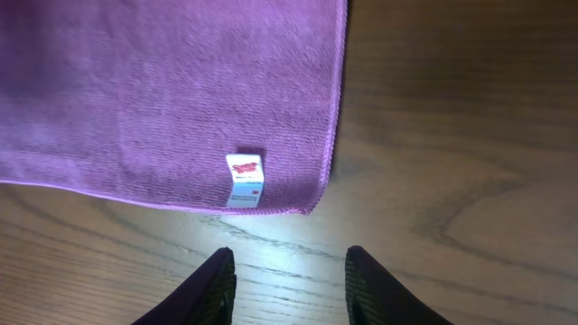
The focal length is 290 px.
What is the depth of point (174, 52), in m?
0.183
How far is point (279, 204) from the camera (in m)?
0.178
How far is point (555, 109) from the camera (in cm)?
14.7
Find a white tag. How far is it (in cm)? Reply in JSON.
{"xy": [246, 166], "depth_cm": 18.6}
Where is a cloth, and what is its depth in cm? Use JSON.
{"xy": [153, 86], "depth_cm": 19.1}
